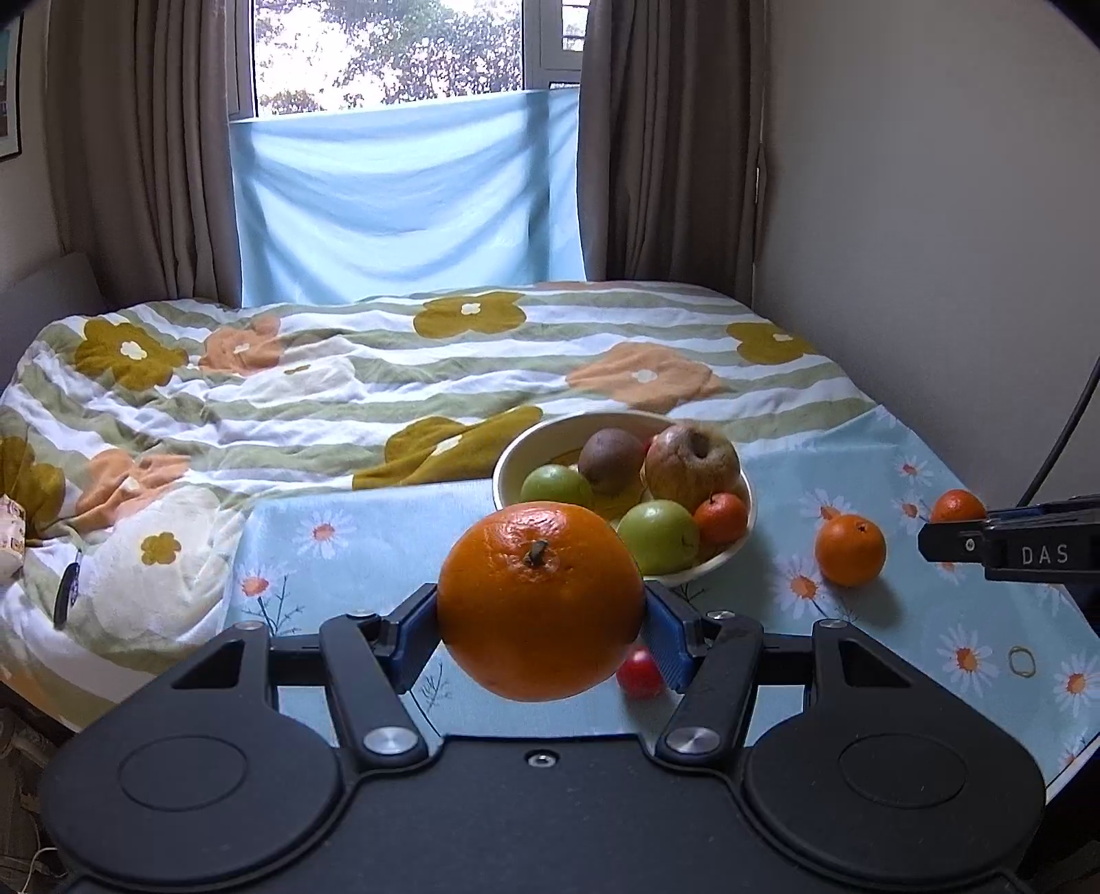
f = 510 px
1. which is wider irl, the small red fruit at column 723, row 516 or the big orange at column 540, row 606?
The big orange.
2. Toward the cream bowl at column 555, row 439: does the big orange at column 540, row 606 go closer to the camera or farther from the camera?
Farther.
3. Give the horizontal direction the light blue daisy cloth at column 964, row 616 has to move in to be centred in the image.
Left.
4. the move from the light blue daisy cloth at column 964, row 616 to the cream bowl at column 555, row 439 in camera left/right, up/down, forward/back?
13.1 inches to the left, then 5.8 inches up, then 5.8 inches forward.
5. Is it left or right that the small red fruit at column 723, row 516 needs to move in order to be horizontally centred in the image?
Left.
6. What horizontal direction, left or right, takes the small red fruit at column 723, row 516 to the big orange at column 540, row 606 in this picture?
Left.
